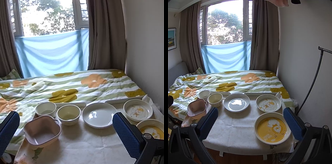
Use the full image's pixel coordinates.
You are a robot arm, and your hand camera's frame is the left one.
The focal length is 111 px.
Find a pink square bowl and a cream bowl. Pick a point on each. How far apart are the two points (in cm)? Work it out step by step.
Pink square bowl: pixel (42, 132), depth ≈ 47.2 cm
Cream bowl: pixel (69, 115), depth ≈ 54.7 cm
Gap in the image plane ≈ 14.4 cm
Depth gap = 54.7 - 47.2 = 7.5 cm
Straight-line distance = √(gap in the image plane² + depth gap²) = √(14.4² + 7.5²) = 16.2 cm
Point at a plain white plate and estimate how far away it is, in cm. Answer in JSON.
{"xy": [100, 117], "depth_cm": 52.4}
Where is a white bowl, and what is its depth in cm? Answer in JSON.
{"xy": [46, 109], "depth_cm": 60.5}
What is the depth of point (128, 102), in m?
0.557
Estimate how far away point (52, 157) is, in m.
0.349
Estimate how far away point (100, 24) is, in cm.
131.1
